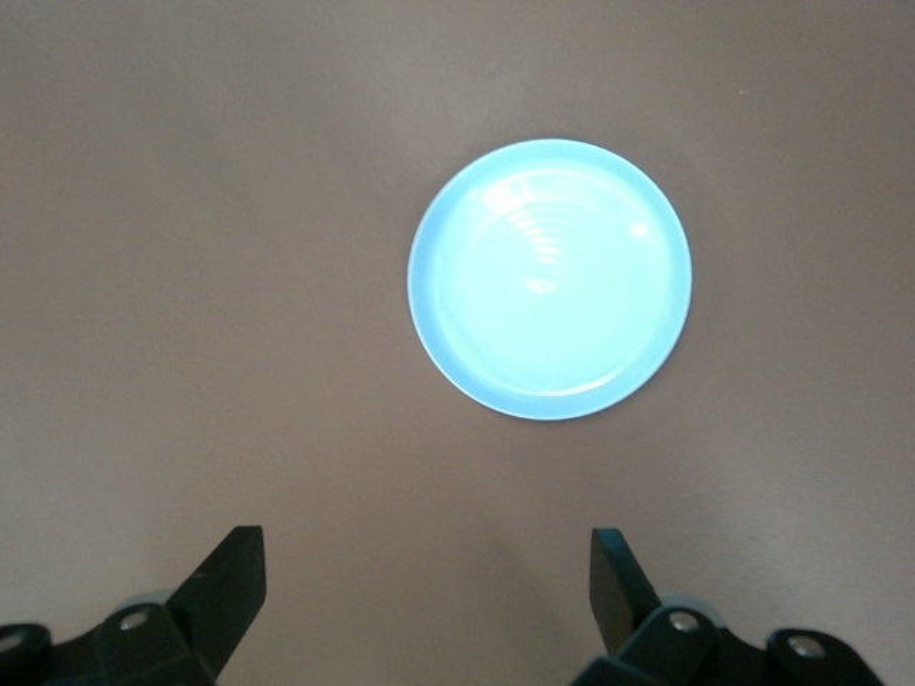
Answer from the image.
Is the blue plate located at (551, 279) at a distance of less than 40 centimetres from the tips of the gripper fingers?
Yes

